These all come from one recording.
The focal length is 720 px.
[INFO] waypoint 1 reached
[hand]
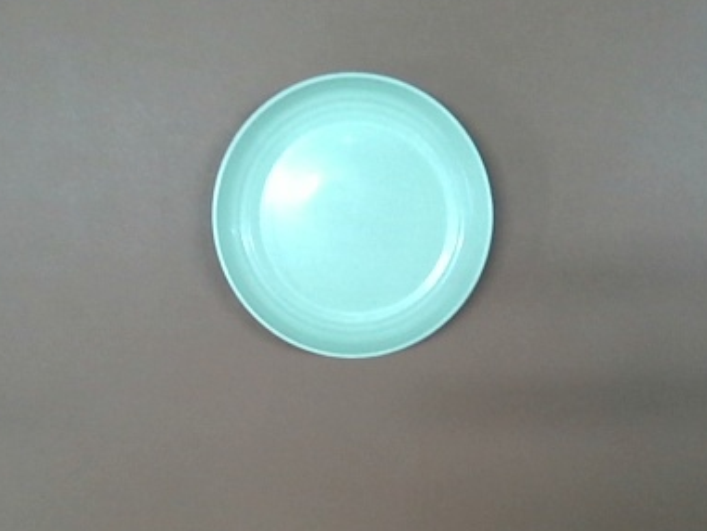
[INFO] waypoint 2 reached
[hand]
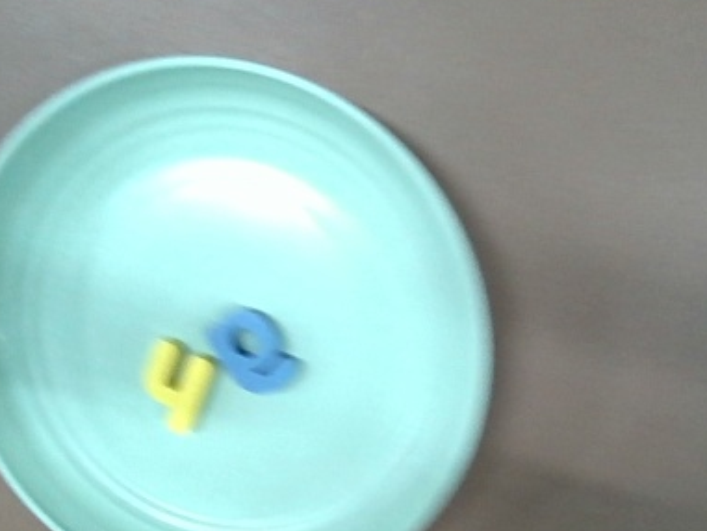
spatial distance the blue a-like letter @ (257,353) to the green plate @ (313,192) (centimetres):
6.4
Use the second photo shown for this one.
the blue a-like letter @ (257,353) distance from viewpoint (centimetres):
27.5
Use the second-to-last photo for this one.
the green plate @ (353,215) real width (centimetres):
20.0
